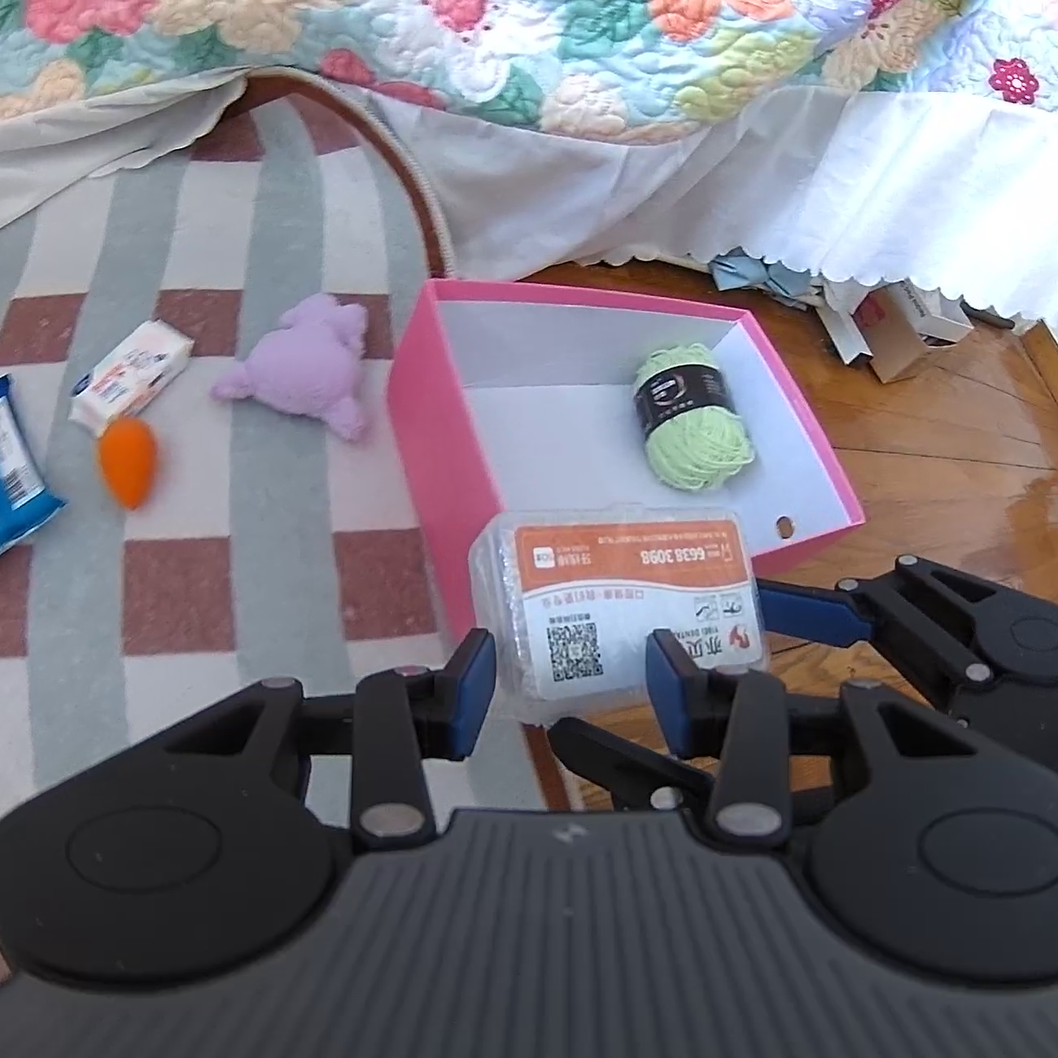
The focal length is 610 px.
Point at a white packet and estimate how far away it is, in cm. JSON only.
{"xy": [133, 372], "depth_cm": 30.7}
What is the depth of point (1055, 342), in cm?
148.5
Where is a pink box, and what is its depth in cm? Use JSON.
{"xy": [414, 456], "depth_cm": 36.8}
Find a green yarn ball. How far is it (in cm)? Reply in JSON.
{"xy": [691, 414], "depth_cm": 44.4}
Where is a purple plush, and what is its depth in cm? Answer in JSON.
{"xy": [308, 374], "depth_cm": 35.0}
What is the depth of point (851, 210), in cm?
48.4
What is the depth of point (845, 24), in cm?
30.8
